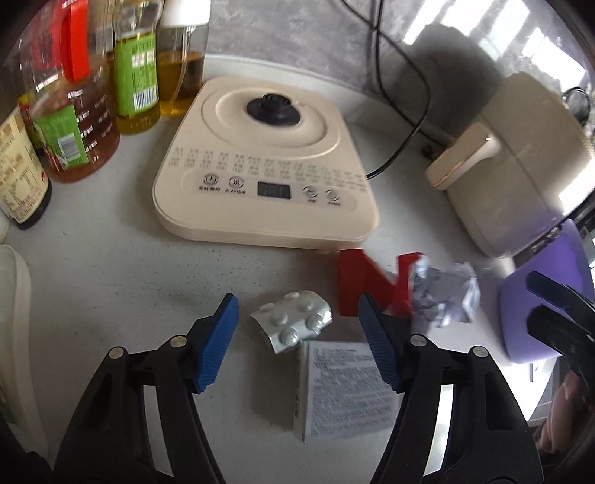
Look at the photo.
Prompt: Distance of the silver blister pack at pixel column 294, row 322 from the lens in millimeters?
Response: Roughly 122 mm.

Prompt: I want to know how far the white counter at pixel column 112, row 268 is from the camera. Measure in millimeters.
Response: Roughly 117 mm.

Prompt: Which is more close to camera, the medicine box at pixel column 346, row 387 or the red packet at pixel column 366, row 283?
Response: The medicine box.

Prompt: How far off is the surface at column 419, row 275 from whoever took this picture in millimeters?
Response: Roughly 129 mm.

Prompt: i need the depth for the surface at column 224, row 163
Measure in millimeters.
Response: Roughly 155 mm.

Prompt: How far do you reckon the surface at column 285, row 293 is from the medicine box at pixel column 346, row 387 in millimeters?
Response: Roughly 73 mm.

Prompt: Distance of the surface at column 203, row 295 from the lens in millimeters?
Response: Roughly 133 mm.

